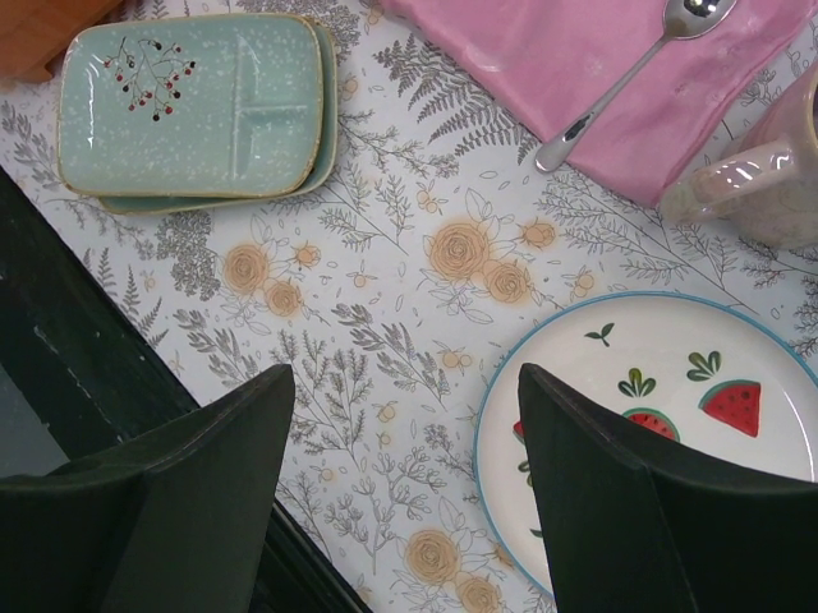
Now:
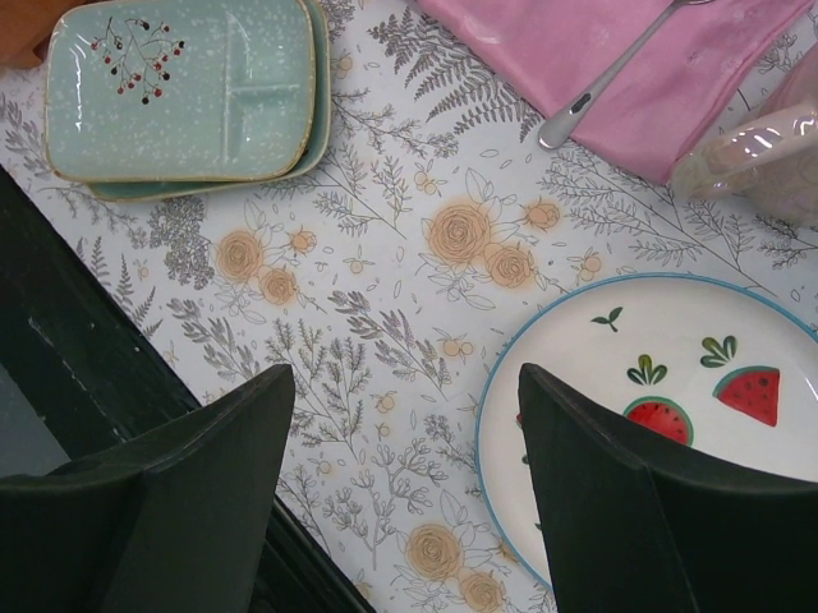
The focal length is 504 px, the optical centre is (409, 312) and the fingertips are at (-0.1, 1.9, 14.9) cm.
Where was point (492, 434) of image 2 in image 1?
[490, 444]
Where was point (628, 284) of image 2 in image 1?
[619, 301]
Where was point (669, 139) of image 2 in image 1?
[658, 165]
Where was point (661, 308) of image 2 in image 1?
[650, 324]
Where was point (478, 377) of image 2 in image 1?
[477, 388]
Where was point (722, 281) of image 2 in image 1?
[707, 300]
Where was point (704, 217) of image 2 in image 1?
[691, 239]
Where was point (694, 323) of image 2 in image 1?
[681, 339]
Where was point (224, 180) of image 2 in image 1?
[233, 196]
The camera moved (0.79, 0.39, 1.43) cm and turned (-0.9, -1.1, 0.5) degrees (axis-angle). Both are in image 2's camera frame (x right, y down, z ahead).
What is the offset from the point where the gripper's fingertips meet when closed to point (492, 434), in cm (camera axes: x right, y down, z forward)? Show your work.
Same point in image 1: (490, 444)
Lens distortion: small
Without the rotation = (490, 444) rotated by (0.9, 1.1, -0.5) degrees = (501, 435)
Disparity in x = 501 − 492 = 9 px, too small to triangulate
Depth ≈ 31.1 cm
Right of the camera = (x − centre x) × depth / focal length = (492 − 409) × 31.1 / 504 = 5.1 cm
Down from the camera = (y − centre y) × depth / focal length = (434 − 312) × 31.1 / 504 = 7.5 cm
From the fingertips = (right, down, depth) − fingertips = (5.1, 7.5, 31.1) − (-0.1, 1.9, 14.9) = (5.2, 5.6, 16.2) cm
Between the fingers? no
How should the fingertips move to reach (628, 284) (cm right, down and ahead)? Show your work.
Same point in image 1: (619, 301)
Lens distortion: small
Without the rotation = (619, 301) rotated by (0.9, 1.1, -0.5) degrees = (630, 291)
Disparity in y = 291 − 284 = 7 px, too small to triangulate
Depth ≈ 29.2 cm
Right of the camera = (x − centre x) × depth / focal length = (628 − 409) × 29.2 / 504 = 12.7 cm
Down from the camera = (y − centre y) × depth / focal length = (284 − 312) × 29.2 / 504 = -1.6 cm
From the fingertips = (right, down, depth) − fingertips = (12.7, -1.6, 29.2) − (-0.1, 1.9, 14.9) = (12.8, -3.5, 14.3) cm
Between the fingers? no
